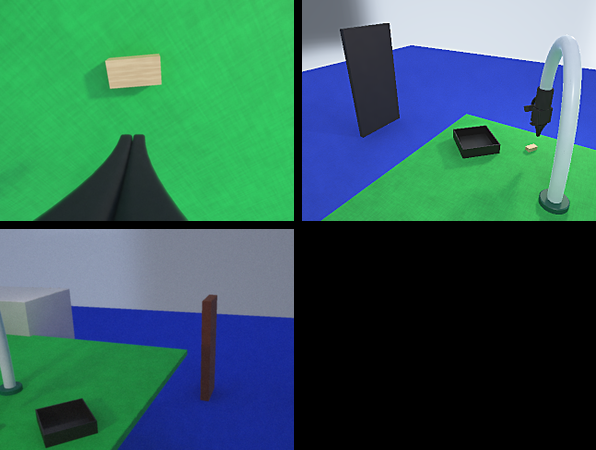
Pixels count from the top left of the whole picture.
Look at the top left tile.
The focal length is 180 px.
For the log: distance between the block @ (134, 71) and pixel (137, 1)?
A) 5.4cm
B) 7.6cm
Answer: A
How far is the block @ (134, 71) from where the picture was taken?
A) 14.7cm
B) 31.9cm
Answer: A
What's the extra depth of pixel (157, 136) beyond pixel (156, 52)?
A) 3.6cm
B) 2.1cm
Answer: A
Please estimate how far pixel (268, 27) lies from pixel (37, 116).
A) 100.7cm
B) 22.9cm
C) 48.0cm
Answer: B
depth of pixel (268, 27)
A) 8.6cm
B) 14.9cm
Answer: B
